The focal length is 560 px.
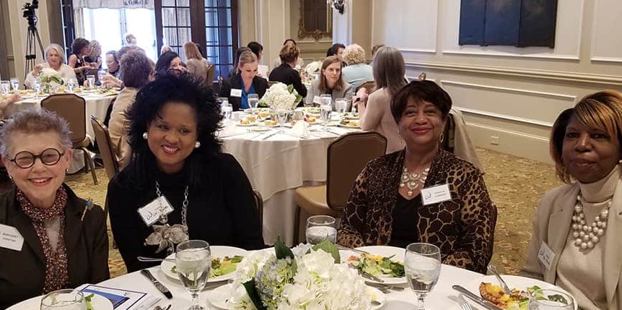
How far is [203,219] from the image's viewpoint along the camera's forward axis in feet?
7.06

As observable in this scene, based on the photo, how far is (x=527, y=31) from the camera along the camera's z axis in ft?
21.7

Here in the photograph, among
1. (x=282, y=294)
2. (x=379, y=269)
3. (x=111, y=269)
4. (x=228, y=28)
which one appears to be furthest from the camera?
(x=228, y=28)

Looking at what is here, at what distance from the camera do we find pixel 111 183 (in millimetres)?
2139

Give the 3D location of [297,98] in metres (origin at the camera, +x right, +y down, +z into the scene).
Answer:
(-0.11, -0.49, 4.83)

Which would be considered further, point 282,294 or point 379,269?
point 379,269

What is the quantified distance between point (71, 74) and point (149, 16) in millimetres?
7214

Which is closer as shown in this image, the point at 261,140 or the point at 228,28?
the point at 261,140

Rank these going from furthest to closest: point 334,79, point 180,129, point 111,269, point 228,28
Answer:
point 228,28 > point 334,79 > point 111,269 > point 180,129

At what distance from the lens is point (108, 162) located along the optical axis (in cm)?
411

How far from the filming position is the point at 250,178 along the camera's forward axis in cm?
400

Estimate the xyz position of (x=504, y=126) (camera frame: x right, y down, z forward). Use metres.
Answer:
(2.52, -0.38, 7.25)

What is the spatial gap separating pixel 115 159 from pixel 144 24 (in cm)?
1197

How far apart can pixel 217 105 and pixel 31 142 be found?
27.5 inches

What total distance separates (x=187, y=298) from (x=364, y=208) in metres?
0.97

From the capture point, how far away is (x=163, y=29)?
11546mm

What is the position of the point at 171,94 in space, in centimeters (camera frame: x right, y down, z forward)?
(-52, -23, 211)

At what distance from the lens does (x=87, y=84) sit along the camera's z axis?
771 cm

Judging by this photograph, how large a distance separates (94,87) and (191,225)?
6.24m

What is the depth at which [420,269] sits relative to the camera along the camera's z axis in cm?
135

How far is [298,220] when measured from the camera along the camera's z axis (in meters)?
4.08

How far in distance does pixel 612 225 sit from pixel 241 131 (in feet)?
9.67

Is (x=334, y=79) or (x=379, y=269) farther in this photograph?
(x=334, y=79)
